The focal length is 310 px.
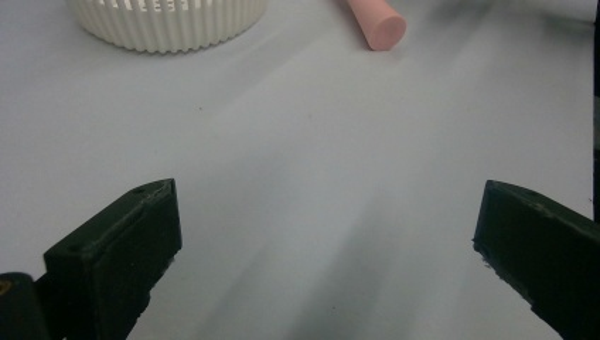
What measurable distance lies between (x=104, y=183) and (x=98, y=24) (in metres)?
0.111

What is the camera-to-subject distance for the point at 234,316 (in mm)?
121

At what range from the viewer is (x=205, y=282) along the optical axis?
127mm

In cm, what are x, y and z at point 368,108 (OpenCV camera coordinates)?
(4.7, -4.1, 20.5)

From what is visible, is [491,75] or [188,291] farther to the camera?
[491,75]

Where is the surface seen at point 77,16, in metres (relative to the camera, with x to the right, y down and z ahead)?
(-0.143, -0.099, 0.196)

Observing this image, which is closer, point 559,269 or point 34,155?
point 559,269

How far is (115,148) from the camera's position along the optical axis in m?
0.160

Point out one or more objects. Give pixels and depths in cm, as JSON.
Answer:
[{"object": "basket", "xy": [166, 23], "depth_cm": 18.5}]

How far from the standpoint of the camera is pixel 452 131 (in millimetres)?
203

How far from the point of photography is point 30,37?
0.200 metres

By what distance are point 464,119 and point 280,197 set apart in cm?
14.6

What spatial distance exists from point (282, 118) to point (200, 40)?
0.080m

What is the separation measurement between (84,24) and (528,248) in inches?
10.22

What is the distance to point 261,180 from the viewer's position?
0.525ft

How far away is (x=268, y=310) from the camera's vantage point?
0.124m

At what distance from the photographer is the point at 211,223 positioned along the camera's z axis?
143mm

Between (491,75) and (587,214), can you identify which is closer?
(587,214)
